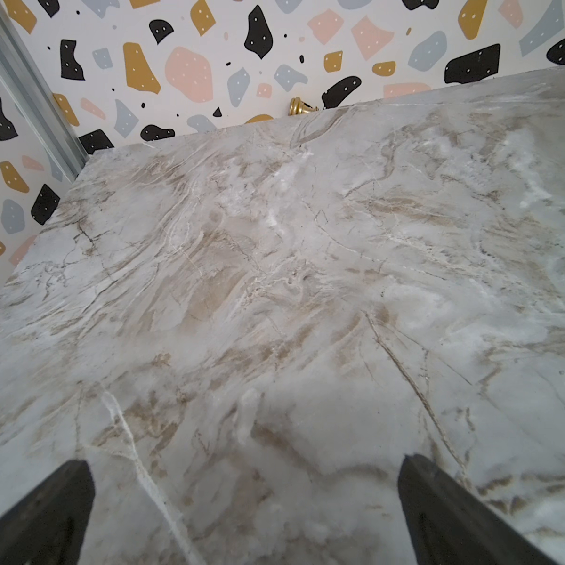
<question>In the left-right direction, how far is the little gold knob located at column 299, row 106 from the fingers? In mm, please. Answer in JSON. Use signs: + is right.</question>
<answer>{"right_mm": 67}</answer>
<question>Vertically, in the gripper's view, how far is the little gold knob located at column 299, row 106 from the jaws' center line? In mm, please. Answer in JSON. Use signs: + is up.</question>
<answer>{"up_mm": 102}</answer>
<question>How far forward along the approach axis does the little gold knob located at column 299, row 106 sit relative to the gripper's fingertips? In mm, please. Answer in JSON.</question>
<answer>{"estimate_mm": 393}</answer>
